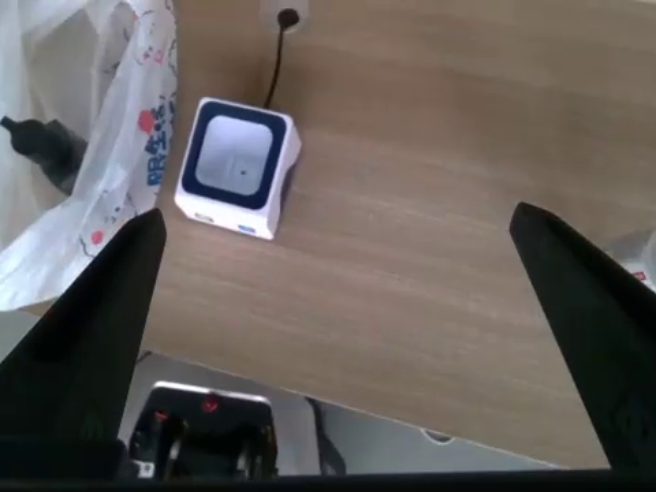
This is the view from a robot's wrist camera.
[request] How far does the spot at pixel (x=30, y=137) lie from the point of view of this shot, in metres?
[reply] approximately 0.356m
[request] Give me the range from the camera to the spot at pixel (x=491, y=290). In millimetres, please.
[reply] approximately 421mm
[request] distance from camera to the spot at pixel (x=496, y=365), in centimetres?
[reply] approximately 40.6cm
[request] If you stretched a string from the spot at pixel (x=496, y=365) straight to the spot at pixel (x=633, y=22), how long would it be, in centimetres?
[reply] approximately 37.6cm
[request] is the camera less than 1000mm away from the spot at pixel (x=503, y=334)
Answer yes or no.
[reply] yes
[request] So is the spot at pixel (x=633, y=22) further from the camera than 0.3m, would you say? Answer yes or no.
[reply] yes
